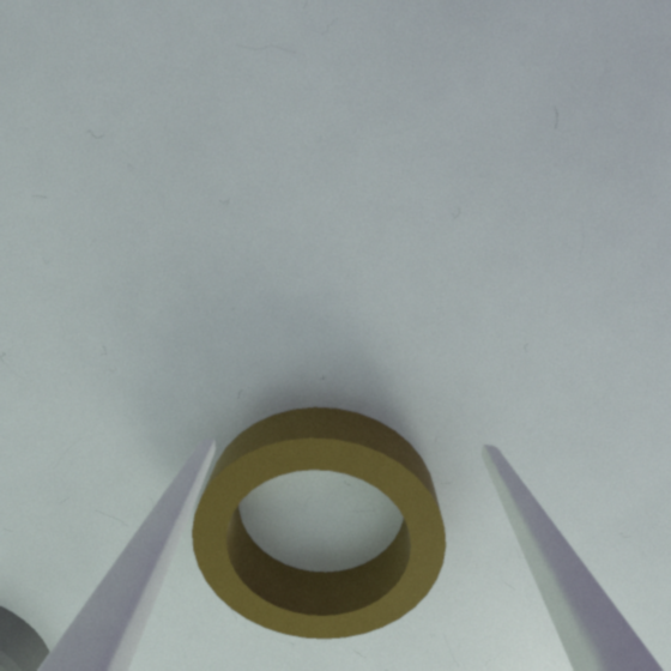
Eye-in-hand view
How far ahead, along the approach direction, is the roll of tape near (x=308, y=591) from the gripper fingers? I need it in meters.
approximately 0.05 meters

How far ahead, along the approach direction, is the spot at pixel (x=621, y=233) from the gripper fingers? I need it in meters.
approximately 0.07 meters

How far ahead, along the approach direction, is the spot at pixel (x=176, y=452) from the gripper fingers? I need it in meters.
approximately 0.07 meters

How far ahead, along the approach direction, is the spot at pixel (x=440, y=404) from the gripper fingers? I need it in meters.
approximately 0.07 meters

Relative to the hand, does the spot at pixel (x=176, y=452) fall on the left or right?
left

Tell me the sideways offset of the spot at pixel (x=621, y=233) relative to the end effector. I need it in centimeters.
10 centimeters to the right

